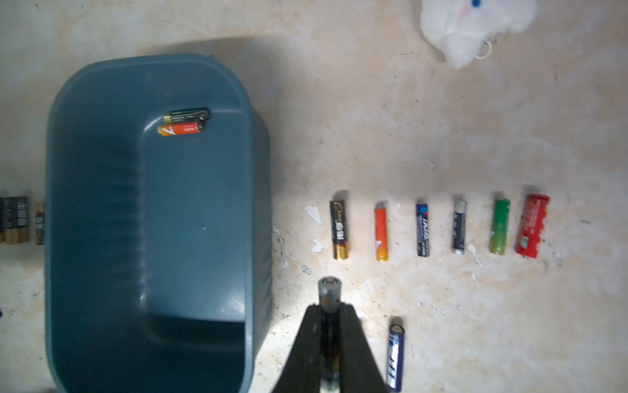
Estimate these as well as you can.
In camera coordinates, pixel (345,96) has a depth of 20 cm.
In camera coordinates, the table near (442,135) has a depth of 19 cm.
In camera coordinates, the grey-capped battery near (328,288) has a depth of 8 cm.
